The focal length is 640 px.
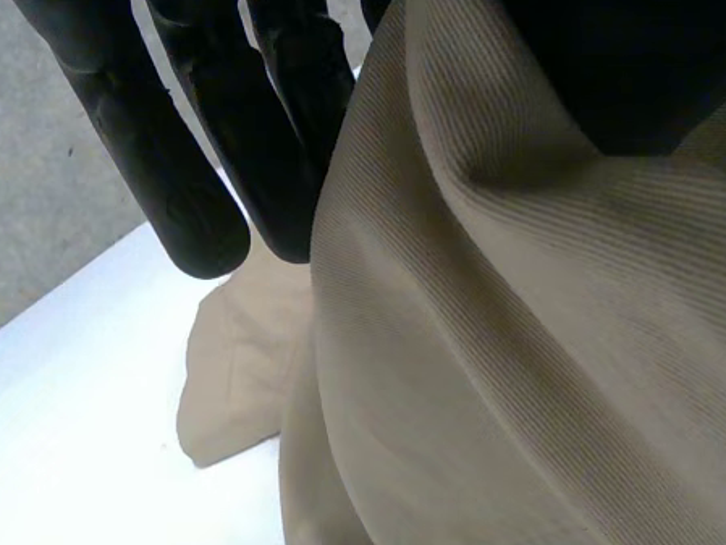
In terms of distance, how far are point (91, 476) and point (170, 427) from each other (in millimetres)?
54

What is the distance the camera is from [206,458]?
314 mm

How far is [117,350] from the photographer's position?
0.46 metres

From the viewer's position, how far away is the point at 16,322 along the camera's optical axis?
2.082 ft

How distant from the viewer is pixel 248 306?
397 mm

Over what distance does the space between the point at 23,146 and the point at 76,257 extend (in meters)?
0.12

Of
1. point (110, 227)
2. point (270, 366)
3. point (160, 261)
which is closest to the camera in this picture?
point (270, 366)

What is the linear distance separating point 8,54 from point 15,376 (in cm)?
29.1

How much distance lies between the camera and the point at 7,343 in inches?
23.62

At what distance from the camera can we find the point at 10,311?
0.65 meters

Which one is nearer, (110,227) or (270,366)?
(270,366)

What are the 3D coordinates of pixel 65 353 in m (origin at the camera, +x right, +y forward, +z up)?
(-0.237, 0.509, -0.065)

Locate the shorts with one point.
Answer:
[584,358]

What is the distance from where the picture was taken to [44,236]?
2.102ft

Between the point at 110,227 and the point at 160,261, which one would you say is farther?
the point at 110,227

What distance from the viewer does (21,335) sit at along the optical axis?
23.56 inches

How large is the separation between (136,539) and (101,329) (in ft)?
0.82

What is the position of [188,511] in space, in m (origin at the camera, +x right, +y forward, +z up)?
(-0.080, 0.293, -0.110)
